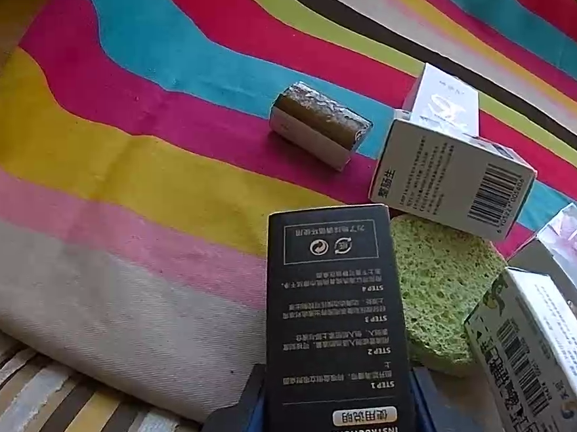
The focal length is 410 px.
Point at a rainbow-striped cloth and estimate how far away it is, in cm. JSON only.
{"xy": [121, 172], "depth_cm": 15.6}
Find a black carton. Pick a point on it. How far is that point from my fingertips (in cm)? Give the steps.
Where the fingertips would meet: at (337, 375), depth ≈ 13.1 cm
Black carton: at (339, 400), depth ≈ 9.7 cm
Forward = object depth - fingertip depth = 9.7 - 13.1 = -3.4 cm
Right of the fingertips ≈ 0.1 cm
Down from the fingertips ≈ -0.2 cm
Total distance = √(forward² + right² + down²) = √((-3.4)² + 0.1² + (-0.2)²) = 3.4 cm
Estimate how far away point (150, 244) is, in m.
0.14
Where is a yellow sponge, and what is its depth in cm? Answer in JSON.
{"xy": [445, 267], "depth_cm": 17.2}
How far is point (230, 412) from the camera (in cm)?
9.3
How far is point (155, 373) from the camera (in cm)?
12.2
